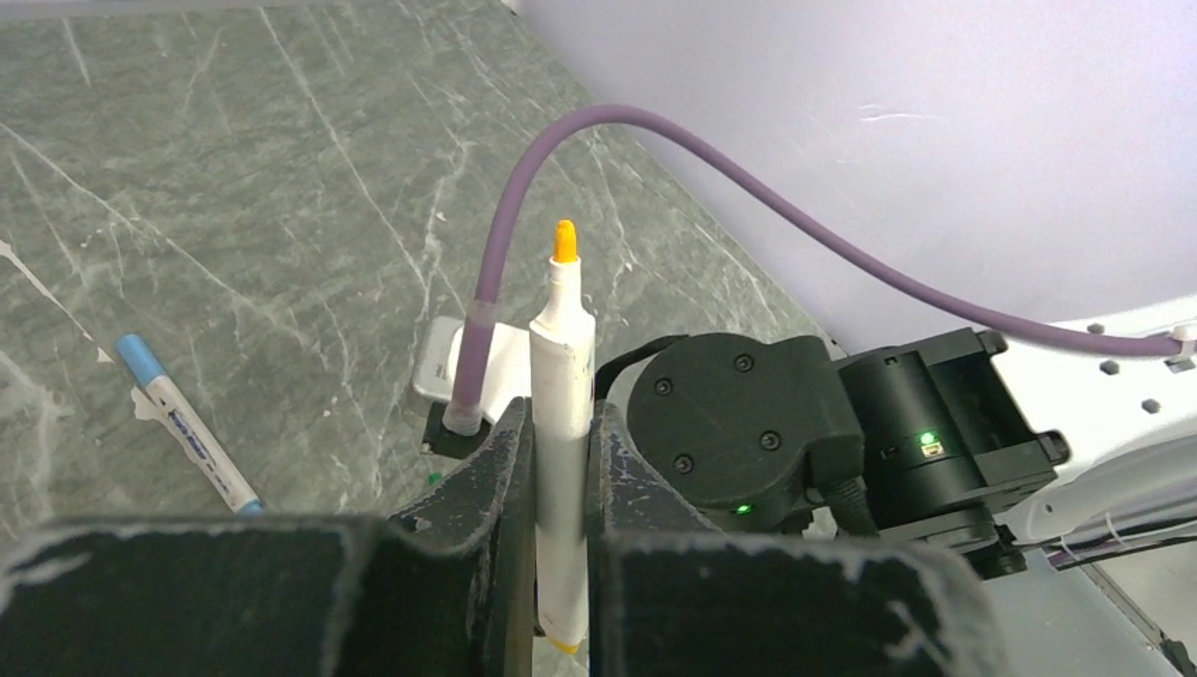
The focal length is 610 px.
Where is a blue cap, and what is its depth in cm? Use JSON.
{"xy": [139, 358], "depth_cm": 32.9}
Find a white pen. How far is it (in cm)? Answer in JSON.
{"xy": [177, 415], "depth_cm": 32.6}
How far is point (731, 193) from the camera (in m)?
0.793
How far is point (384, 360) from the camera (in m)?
0.415
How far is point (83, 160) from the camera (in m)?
0.379
